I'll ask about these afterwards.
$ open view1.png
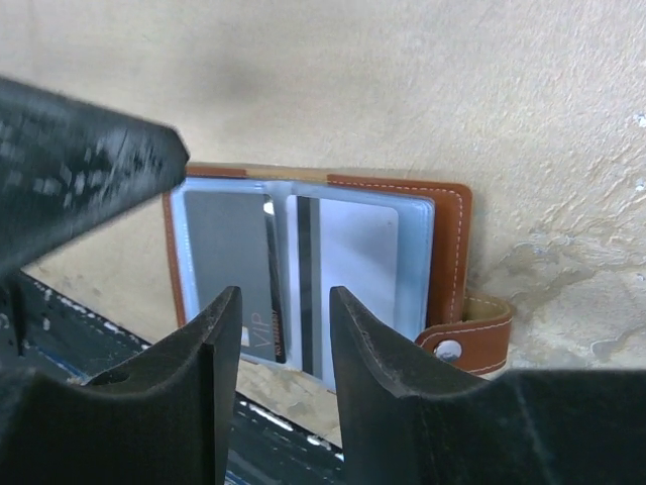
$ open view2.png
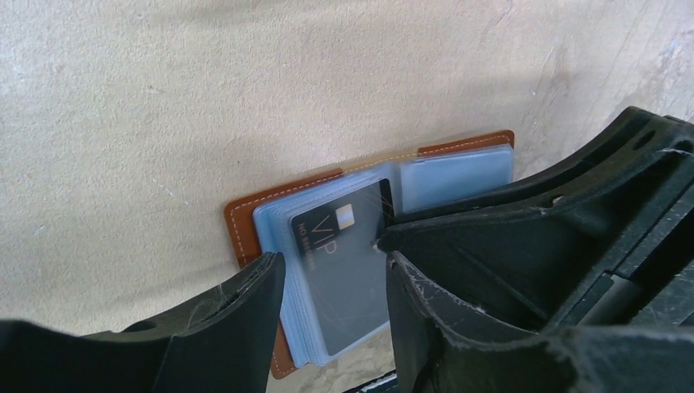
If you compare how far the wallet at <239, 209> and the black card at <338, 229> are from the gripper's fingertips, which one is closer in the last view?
The black card.

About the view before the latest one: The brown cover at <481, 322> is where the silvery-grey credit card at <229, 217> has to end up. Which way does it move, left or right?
Right.

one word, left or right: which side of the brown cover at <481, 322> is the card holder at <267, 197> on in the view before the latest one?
Left.

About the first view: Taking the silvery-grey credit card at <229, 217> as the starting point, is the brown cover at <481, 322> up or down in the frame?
Down.

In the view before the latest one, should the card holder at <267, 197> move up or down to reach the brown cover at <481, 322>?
Down.

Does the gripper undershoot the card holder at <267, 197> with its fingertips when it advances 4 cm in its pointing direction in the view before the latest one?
Yep.

